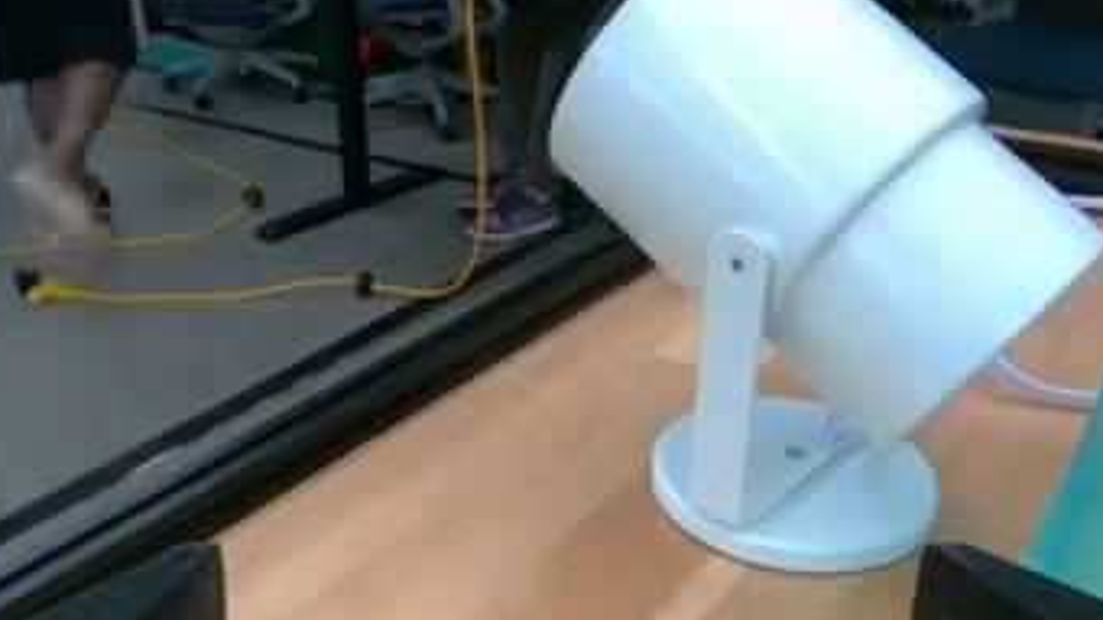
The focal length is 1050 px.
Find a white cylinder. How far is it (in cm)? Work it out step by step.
Pixel: (767, 115)
Opposite edges: (616, 4), (1004, 339)
Span in the image = sqrt((1004 - 616)^2 + (339 - 4)^2) = 513 px
Physical span ≈ 14.8 cm
Depth = focal length * physical span / span in the image = 1050 * 14.8 / 513 = 30.3 cm
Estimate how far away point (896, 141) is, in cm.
29.2
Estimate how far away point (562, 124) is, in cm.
33.9
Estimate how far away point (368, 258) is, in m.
2.398
